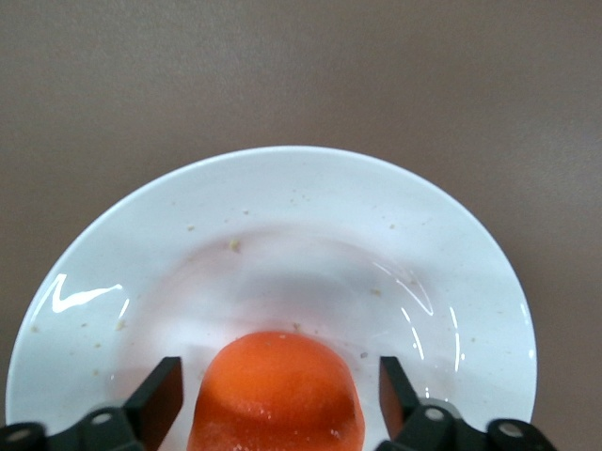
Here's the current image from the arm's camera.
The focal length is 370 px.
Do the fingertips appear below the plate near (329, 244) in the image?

Yep.

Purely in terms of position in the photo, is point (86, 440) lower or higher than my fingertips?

Lower.

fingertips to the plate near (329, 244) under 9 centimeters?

Yep.

